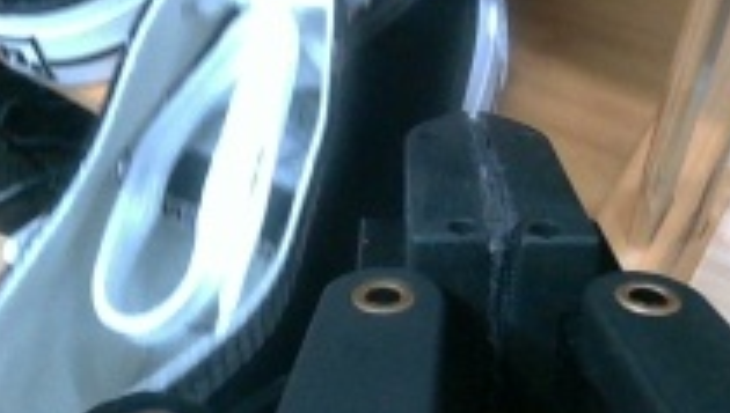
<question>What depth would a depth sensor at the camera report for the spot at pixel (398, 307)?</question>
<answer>It's about 75 millimetres away.</answer>
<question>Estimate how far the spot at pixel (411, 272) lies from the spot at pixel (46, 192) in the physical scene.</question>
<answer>Straight line: 261 millimetres.</answer>
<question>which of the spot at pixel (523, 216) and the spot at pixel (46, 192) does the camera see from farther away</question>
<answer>The farther one is the spot at pixel (46, 192).</answer>
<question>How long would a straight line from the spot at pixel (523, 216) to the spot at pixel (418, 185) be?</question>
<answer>About 14 millimetres apart.</answer>
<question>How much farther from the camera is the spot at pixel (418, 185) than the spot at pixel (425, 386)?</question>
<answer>28 millimetres, approximately.</answer>
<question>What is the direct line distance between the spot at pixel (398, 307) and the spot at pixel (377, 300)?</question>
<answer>4 millimetres</answer>
